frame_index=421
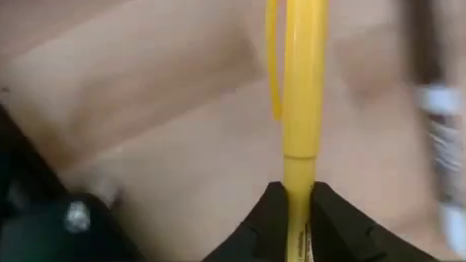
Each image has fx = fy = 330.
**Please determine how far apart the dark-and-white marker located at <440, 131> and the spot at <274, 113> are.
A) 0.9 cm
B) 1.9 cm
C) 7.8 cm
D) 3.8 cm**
C

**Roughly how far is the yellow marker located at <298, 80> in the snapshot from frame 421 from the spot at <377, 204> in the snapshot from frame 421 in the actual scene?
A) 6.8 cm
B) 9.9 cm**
B

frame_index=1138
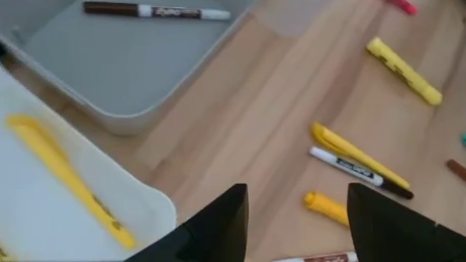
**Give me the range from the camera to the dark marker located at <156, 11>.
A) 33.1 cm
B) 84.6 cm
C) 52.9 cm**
A

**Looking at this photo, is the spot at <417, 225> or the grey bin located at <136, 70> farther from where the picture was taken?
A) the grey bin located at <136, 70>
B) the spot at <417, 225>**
A

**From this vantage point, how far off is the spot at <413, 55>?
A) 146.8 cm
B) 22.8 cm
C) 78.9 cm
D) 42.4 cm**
D

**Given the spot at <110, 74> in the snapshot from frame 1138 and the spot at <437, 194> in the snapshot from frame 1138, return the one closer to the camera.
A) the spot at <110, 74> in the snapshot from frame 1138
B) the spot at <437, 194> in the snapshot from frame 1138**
A

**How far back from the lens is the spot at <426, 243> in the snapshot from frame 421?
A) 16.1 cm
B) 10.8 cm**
A

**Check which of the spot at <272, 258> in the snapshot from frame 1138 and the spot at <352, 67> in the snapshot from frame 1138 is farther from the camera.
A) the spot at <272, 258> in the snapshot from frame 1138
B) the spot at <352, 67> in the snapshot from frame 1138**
B

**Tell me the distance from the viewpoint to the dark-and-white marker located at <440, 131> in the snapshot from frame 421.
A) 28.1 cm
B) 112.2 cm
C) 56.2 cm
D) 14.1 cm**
D

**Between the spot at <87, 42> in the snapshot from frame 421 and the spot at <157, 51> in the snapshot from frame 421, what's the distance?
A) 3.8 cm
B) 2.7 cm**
B

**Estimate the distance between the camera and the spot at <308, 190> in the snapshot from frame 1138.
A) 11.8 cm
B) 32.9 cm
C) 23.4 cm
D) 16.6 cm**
B

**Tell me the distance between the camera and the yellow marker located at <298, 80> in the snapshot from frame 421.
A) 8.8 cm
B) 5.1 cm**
A

